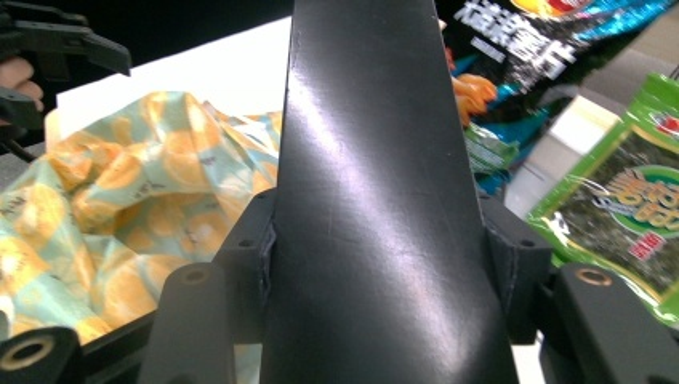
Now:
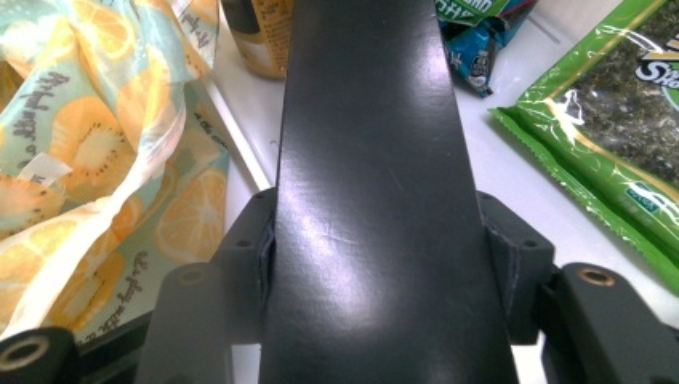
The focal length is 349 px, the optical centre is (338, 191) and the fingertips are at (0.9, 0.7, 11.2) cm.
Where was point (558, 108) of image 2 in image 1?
[551, 223]
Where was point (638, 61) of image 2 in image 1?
[593, 196]
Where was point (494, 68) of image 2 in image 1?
[506, 197]
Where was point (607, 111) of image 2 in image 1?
[581, 225]
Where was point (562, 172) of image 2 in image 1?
[562, 263]
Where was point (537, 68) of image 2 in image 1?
[533, 196]
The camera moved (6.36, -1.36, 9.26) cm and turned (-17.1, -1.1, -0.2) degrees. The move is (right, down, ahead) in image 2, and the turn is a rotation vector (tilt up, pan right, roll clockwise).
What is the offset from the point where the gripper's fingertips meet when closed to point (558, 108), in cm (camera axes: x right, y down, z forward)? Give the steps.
Same point in image 1: (551, 223)
Lens distortion: small, but there's too little parallax to triangulate reliably
Depth by eye ≈ 16.5 cm
Right of the camera = (x - centre x) × depth / focal length = (558 - 338) × 16.5 / 349 = 10.4 cm
Down from the camera = (y - centre y) × depth / focal length = (108 - 191) × 16.5 / 349 = -3.9 cm
From the fingertips = (right, down, depth) - fingertips = (10.4, -3.9, 16.5) - (0.9, 0.7, 11.2) = (9.5, -4.6, 5.3) cm
Between the fingers? no
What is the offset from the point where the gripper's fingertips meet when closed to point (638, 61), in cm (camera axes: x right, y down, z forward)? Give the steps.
Same point in image 1: (593, 196)
Lens distortion: small, but there's too little parallax to triangulate reliably
Depth by eye ≈ 15.2 cm
Right of the camera = (x - centre x) × depth / focal length = (638 - 338) × 15.2 / 349 = 13.1 cm
Down from the camera = (y - centre y) × depth / focal length = (61 - 191) × 15.2 / 349 = -5.7 cm
From the fingertips = (right, down, depth) - fingertips = (13.1, -5.7, 15.2) - (0.9, 0.7, 11.2) = (12.2, -6.4, 4.0) cm
Between the fingers? no
